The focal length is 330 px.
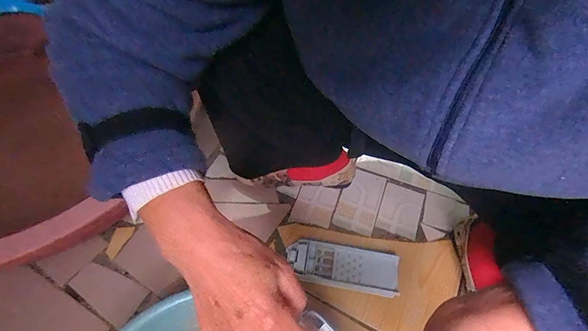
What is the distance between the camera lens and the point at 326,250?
1.882ft

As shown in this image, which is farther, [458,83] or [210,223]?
[210,223]

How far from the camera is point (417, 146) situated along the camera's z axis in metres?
0.236

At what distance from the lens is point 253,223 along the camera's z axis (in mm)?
605

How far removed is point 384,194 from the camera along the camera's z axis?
0.658 metres

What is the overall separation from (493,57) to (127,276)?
0.603 m

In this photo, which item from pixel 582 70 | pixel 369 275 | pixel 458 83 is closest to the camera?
pixel 582 70

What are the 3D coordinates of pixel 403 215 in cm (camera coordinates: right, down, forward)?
(21.3, 9.7, 63.3)

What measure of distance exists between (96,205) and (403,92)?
0.417 m

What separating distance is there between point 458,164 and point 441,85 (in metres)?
0.056

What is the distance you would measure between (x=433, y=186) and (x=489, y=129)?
500mm

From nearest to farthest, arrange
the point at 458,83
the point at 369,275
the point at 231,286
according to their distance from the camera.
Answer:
the point at 458,83, the point at 231,286, the point at 369,275

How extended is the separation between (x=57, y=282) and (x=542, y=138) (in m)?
0.651

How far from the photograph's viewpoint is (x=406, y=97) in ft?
0.725

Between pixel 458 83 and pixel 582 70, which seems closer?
pixel 582 70

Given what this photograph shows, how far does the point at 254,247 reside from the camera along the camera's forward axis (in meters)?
0.253

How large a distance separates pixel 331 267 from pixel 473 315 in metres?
0.354

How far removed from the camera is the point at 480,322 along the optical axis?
0.217m

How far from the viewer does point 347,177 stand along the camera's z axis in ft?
2.079

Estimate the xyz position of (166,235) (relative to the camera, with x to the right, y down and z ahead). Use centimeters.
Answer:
(-9.6, 5.2, 24.5)

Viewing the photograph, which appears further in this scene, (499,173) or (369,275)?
(369,275)

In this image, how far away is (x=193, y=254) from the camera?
9.54 inches

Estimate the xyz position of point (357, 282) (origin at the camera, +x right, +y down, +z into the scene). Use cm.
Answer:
(10.5, 19.4, 54.3)
